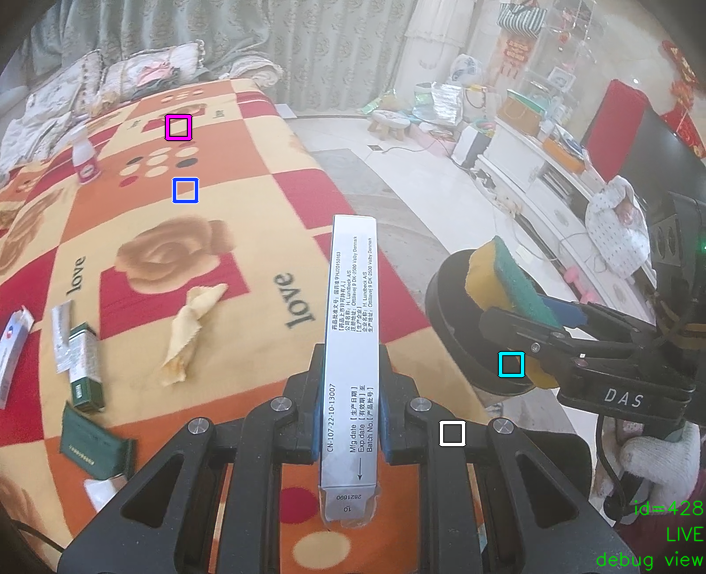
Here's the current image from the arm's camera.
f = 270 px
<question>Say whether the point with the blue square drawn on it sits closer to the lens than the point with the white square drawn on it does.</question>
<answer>No.</answer>
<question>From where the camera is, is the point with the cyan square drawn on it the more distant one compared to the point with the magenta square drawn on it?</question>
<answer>No.</answer>
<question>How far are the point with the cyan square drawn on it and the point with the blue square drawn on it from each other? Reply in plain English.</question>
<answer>Straight-line distance, the point with the cyan square drawn on it to the point with the blue square drawn on it: 44.5 cm.</answer>
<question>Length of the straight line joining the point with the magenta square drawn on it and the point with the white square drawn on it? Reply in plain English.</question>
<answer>The point with the white square drawn on it lies at a distance from the point with the magenta square drawn on it of about 64.6 cm.</answer>
